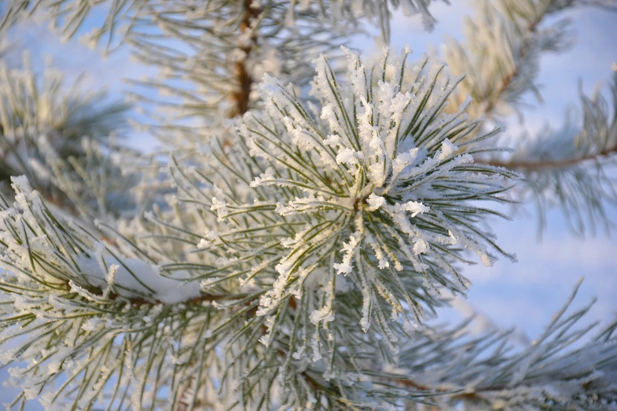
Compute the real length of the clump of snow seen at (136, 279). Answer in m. about 0.042m
